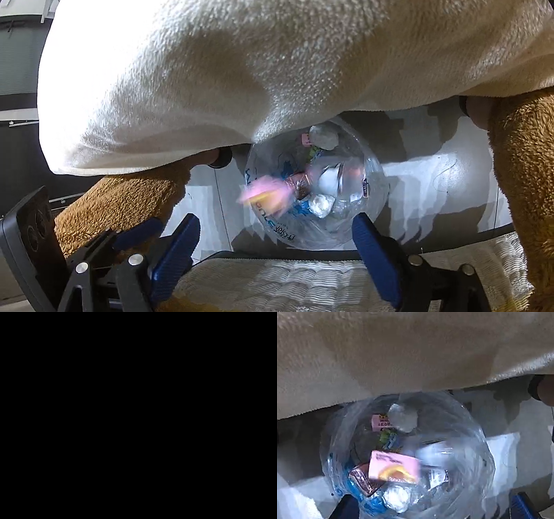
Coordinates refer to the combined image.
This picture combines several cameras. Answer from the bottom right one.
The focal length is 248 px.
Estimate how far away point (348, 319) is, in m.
0.081
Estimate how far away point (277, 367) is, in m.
0.092
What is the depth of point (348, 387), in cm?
14.6
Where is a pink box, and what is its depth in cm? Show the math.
Pixel: (394, 466)
Edge pixels: (393, 481), (396, 453)
Span in pixels = sqrt((396 - 393)**2 + (481 - 453)**2) = 28 px
Actual span ~ 5.3 cm
Distance from the camera = focal length * actual span / span in pixels = 248 * 5.3 / 28 = 46.9 cm
